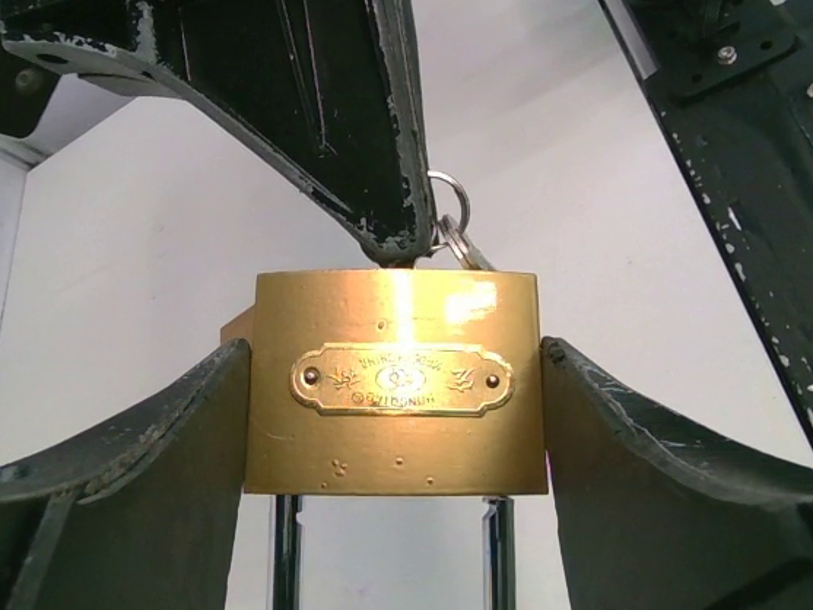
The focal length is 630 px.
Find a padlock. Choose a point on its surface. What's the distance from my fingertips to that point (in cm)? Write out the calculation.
Where the fingertips would meet: at (399, 354), depth ≈ 14.9 cm
Padlock: at (396, 350), depth ≈ 13.9 cm
Ahead = object depth − fingertip depth = 13.9 − 14.9 = -1.0 cm
Right of the fingertips ≈ -0.1 cm
Down from the fingertips ≈ -0.2 cm
Distance = √(ahead² + right² + down²) = √((-1.0)² + (-0.1)² + (-0.2)²) = 1.0 cm
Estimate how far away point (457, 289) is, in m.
0.143
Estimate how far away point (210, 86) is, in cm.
15.8
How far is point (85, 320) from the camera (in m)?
0.627
